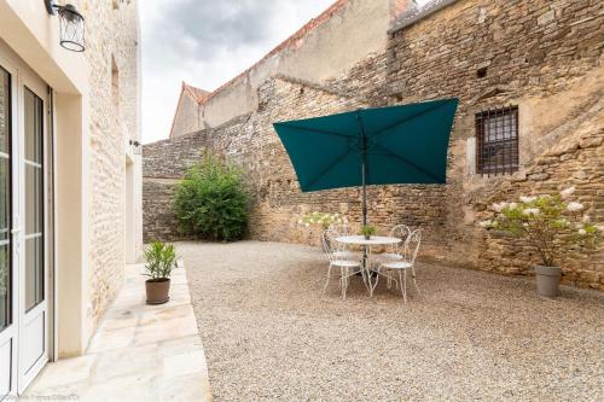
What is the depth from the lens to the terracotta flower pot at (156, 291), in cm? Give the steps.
Edges: (157, 278), (157, 304)
Physical span parallel to the image plane ≈ 29.8 cm
Span in pixels = 304 - 278 = 26 px
Focal length ≈ 320 px
Depth = focal length * physical span / span in pixels = 320 * 29.8 / 26 = 366.8 cm
